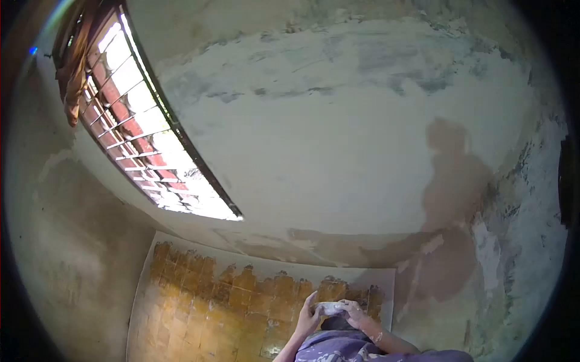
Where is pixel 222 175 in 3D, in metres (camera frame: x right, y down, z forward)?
(-0.240, -0.024, 0.626)

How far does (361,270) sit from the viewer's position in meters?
1.469

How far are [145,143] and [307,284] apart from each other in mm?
1534

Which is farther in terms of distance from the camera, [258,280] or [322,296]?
[258,280]

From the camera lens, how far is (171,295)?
54.98 inches

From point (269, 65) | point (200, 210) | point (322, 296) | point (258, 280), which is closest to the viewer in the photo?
point (269, 65)

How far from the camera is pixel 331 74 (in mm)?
291

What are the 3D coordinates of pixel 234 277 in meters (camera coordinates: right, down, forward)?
(-0.533, 0.908, 1.547)

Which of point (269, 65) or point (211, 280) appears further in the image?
point (211, 280)

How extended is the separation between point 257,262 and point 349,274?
2.814ft

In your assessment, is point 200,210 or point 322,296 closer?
point 200,210

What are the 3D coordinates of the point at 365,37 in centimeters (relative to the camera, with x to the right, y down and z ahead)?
(12.3, -23.8, 21.6)

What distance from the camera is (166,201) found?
1.105 m

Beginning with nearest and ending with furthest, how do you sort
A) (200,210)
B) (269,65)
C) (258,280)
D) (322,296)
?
1. (269,65)
2. (200,210)
3. (322,296)
4. (258,280)

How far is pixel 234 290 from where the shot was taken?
146.6 cm

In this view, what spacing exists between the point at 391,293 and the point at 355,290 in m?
0.350

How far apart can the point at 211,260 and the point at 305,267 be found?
95.2 centimetres

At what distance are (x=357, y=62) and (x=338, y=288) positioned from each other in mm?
1597

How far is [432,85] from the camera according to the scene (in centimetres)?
24.3

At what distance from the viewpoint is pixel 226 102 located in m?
0.379

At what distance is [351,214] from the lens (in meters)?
0.688

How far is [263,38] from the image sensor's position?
24.9cm

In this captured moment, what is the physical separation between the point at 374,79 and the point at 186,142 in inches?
22.64
